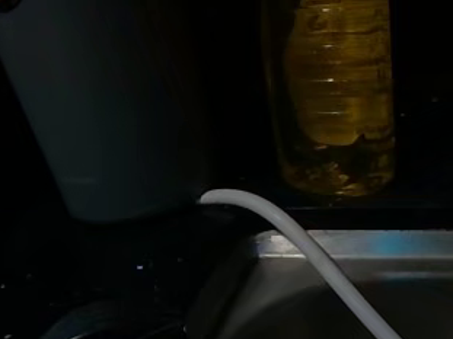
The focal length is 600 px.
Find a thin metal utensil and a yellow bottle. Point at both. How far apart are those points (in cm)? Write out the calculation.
Thin metal utensil: pixel (89, 322), depth ≈ 23.9 cm
Yellow bottle: pixel (325, 6), depth ≈ 36.7 cm
Gap in the image plane ≈ 20.5 cm
Depth gap = 36.7 - 23.9 = 12.8 cm
Distance = √(gap in the image plane² + depth gap²) = √(20.5² + 12.8²) = 24.2 cm
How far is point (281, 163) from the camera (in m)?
0.43
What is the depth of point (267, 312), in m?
0.36
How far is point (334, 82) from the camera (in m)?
0.39
